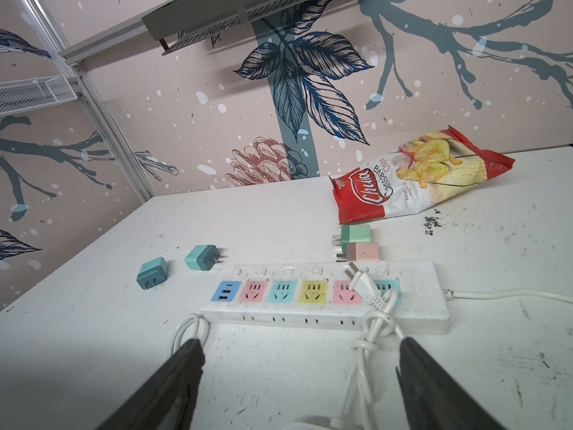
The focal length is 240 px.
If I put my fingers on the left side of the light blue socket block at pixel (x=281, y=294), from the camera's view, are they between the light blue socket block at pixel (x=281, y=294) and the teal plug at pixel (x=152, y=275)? yes
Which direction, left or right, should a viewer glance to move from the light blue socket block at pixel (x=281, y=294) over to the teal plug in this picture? left
